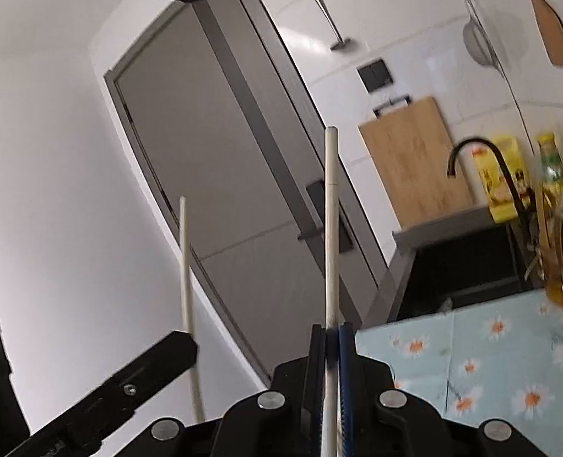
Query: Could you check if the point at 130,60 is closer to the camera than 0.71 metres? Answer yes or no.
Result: No.
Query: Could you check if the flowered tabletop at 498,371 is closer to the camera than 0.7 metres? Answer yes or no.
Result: Yes.
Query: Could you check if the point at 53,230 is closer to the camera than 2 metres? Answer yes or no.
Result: Yes.
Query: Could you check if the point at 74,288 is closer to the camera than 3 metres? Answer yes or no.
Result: Yes.
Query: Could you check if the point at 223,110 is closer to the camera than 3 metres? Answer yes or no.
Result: Yes.
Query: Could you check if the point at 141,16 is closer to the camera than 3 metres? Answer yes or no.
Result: Yes.
